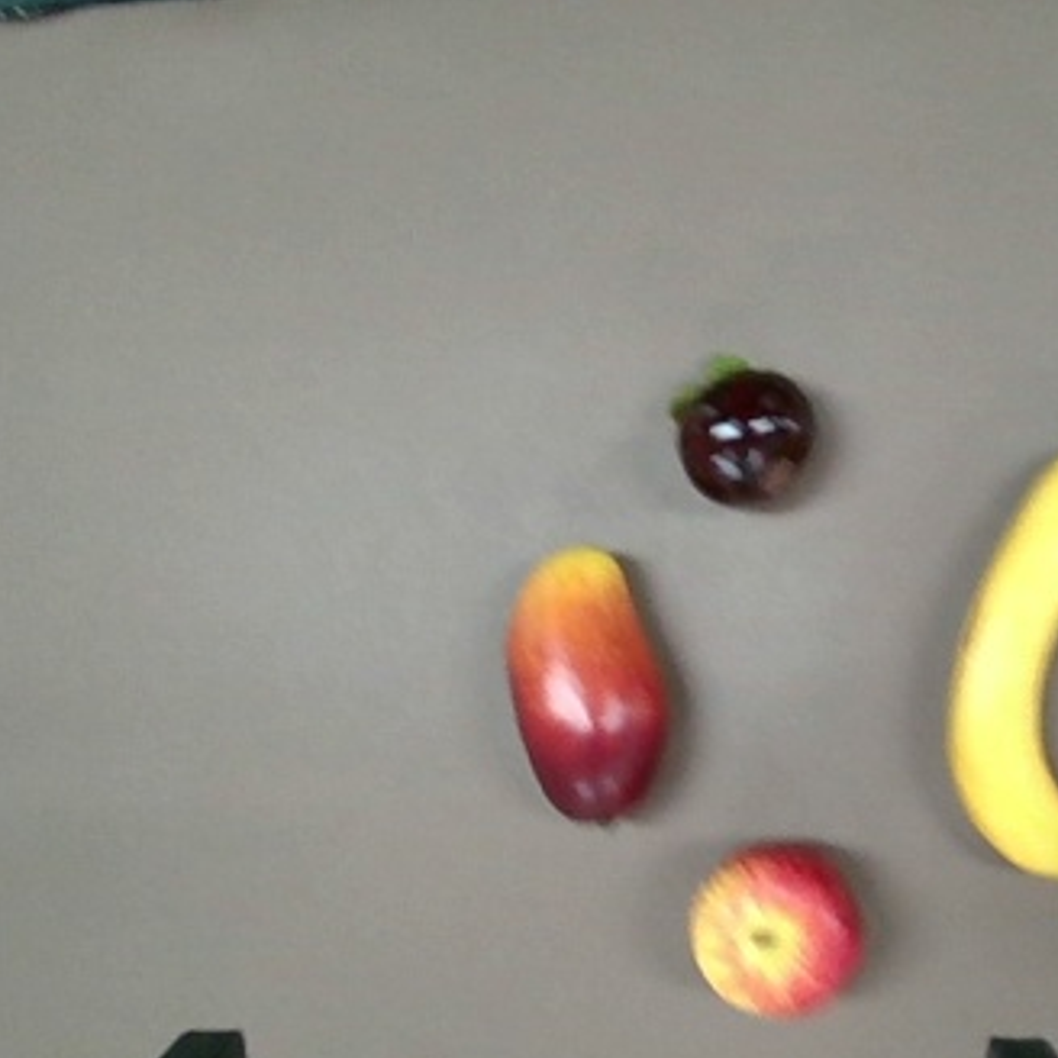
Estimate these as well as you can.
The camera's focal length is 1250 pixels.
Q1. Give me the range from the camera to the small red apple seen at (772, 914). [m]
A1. 0.509 meters

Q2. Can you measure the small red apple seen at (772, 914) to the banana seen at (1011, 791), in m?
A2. 0.110 meters

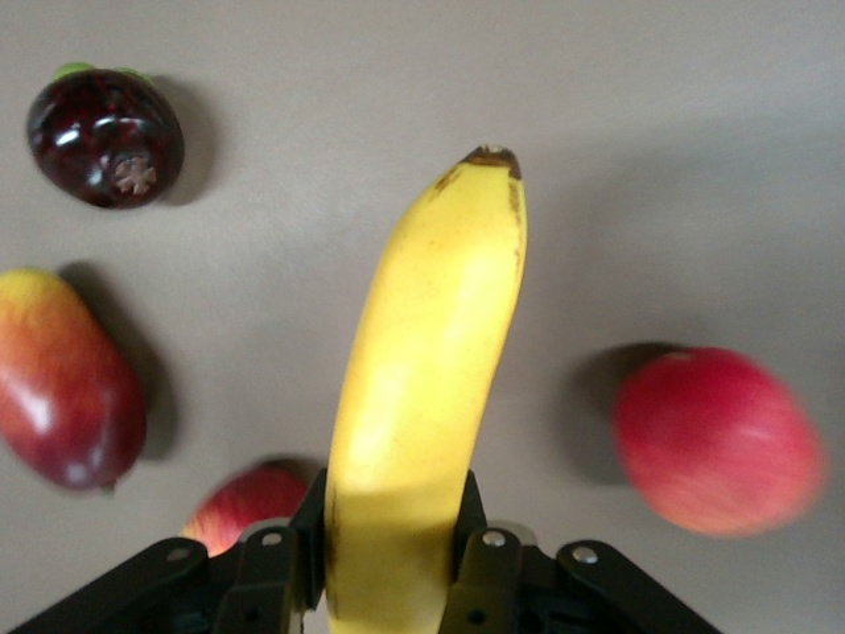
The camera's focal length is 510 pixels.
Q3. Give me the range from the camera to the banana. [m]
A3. 0.113 meters

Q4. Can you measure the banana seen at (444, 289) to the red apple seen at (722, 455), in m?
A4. 0.141 meters

